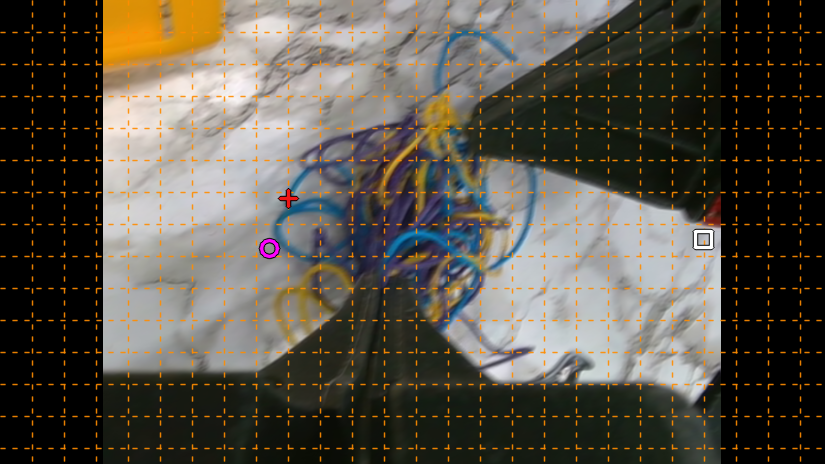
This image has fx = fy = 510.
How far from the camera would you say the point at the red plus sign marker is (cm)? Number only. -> 19.2
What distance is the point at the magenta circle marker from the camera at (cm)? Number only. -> 18.9
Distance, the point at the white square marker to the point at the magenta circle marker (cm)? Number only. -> 32.3
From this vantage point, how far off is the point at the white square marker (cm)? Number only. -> 37.3
